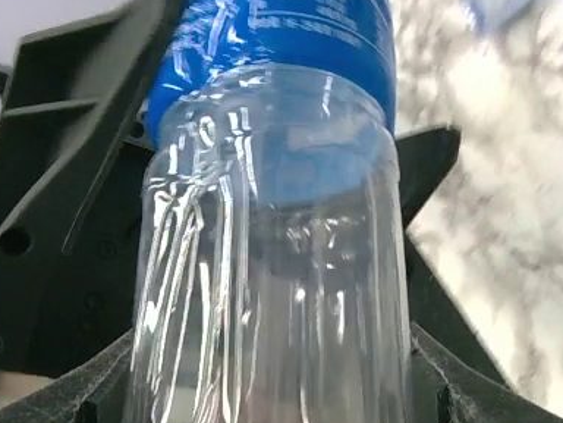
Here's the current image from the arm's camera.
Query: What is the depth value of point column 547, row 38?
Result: 43.9 cm
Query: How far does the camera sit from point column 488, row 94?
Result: 48.5 cm
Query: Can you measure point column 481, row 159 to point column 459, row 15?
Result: 16.1 cm
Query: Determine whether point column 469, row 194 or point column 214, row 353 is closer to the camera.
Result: Point column 214, row 353
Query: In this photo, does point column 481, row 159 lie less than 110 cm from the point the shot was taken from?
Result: Yes
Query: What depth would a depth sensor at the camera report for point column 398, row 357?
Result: 10.7 cm
